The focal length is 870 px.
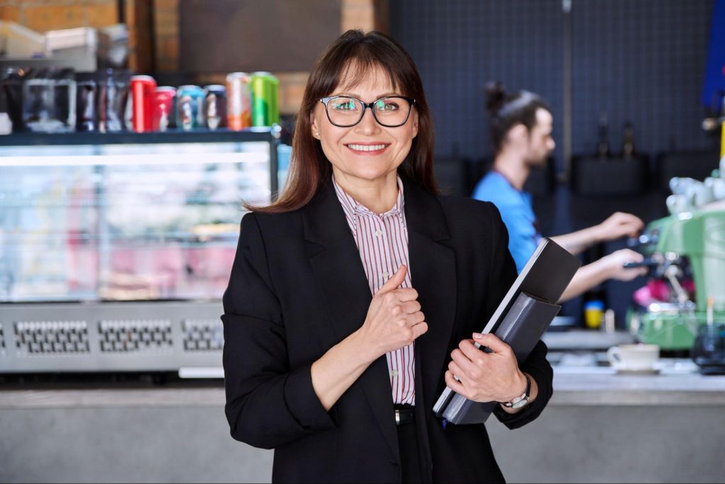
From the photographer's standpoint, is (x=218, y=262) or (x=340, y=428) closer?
(x=340, y=428)

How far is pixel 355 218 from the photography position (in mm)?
1475

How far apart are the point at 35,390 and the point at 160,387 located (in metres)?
0.35

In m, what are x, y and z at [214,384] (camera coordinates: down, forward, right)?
(0.40, 2.46, -0.42)

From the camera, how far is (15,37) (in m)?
2.97

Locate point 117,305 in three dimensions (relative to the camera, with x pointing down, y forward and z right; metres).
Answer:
(0.18, 2.45, -0.69)

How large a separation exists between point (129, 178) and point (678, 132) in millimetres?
3831

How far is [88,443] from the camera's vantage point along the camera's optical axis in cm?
243

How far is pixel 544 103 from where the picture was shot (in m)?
3.90

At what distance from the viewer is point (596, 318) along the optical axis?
5098 millimetres

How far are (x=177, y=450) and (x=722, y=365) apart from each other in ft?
5.21

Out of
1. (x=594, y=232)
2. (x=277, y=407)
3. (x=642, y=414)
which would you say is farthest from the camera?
(x=594, y=232)

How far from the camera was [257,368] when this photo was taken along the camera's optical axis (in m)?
1.37

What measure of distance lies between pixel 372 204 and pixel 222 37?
2386 mm

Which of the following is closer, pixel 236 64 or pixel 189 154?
pixel 189 154

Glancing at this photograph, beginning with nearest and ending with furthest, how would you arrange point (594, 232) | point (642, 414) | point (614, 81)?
point (642, 414) < point (594, 232) < point (614, 81)

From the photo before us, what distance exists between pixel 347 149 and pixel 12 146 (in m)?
1.41

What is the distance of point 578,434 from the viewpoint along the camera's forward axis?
2357 mm

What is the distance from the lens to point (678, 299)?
3.52 metres

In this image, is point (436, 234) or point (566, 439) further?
point (566, 439)

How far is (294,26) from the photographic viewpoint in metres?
3.61

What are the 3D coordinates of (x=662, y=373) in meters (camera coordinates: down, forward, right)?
(0.40, 2.61, 0.90)

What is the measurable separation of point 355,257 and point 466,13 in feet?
13.9
